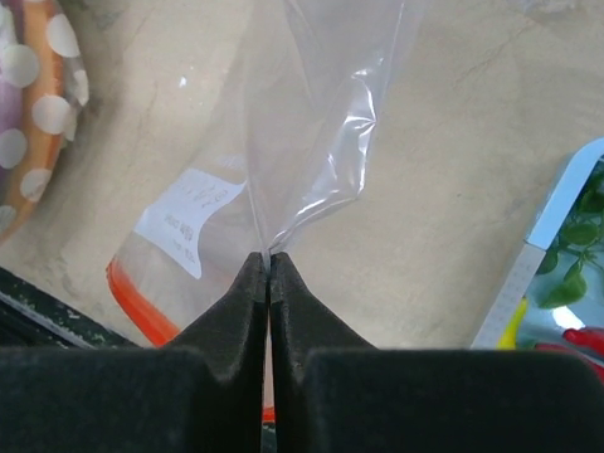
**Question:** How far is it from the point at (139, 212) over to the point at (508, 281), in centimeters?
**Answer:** I'd say 28.5cm.

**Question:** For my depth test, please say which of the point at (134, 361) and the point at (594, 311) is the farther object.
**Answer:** I think the point at (594, 311).

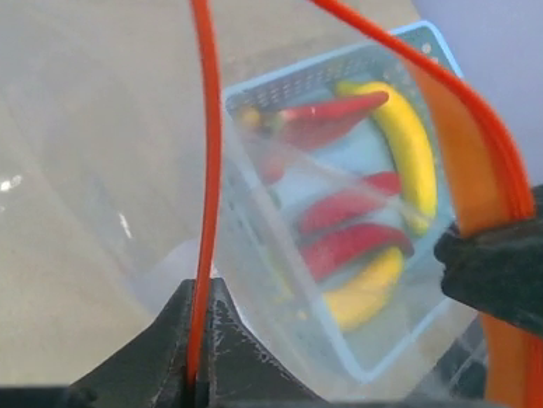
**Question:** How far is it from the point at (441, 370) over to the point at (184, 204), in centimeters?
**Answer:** I'd say 29.8cm.

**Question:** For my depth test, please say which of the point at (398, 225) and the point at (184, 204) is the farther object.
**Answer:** I think the point at (398, 225).

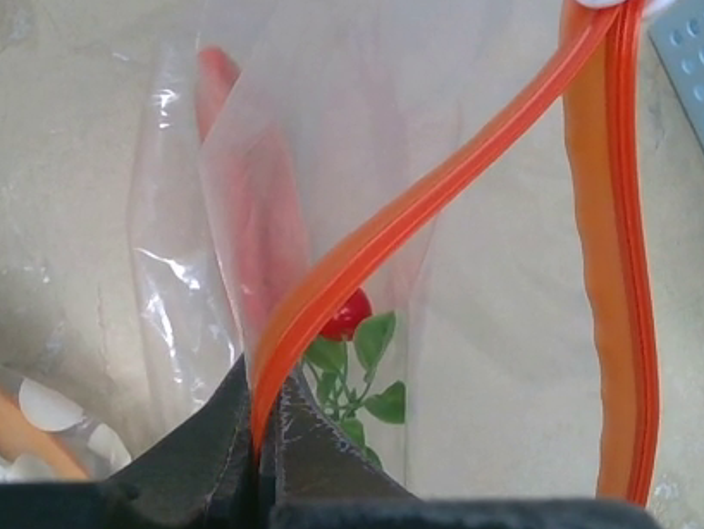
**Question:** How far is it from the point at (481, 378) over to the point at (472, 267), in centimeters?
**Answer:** I'd say 5.7cm.

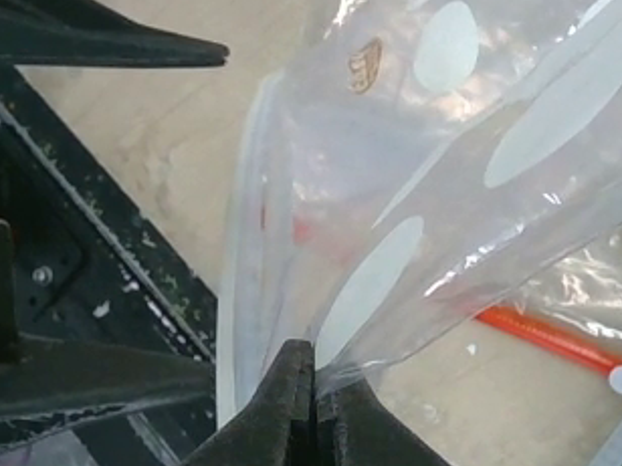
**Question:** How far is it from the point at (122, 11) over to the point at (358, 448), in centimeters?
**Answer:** I'd say 52.0cm.

